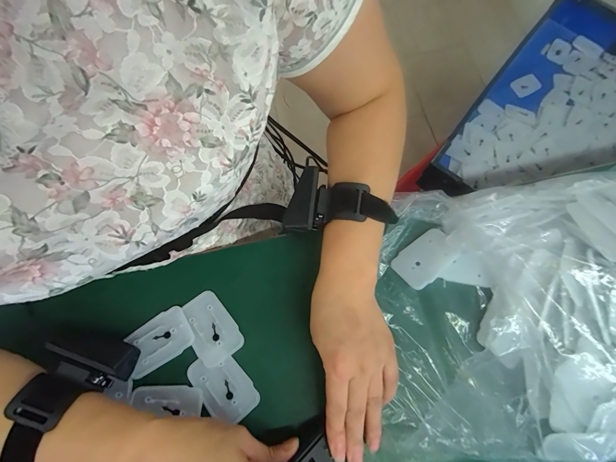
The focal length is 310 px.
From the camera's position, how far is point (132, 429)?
0.729ft

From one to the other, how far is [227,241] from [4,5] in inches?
10.61

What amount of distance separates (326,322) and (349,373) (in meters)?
0.043

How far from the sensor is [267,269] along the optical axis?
1.102 feet

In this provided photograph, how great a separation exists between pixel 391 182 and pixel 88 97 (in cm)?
24.2

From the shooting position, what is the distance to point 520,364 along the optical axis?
289 millimetres

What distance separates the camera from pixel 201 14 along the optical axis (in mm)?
146

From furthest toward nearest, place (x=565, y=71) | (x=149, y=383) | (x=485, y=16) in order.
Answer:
1. (x=485, y=16)
2. (x=565, y=71)
3. (x=149, y=383)

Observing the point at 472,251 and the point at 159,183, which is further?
the point at 472,251

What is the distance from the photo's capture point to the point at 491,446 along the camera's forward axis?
280 mm

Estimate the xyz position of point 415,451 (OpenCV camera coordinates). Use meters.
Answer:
(0.098, 0.202, 0.283)

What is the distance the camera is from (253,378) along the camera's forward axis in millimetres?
303

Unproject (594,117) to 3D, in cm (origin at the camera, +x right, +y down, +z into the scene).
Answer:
(62.8, -24.9, 67.6)

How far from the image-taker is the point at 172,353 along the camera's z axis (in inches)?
11.87

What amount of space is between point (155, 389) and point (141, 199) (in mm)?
206

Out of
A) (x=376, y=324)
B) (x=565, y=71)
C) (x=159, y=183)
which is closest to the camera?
(x=159, y=183)

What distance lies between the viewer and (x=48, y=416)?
0.216 m

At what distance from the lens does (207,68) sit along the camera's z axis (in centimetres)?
16.3

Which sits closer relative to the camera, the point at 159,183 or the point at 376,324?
the point at 159,183

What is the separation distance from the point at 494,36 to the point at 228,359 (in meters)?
1.641

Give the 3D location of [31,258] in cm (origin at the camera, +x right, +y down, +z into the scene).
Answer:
(-15.7, 1.6, 17.5)

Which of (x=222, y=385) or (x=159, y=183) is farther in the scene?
(x=222, y=385)

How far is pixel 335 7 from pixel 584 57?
853 mm
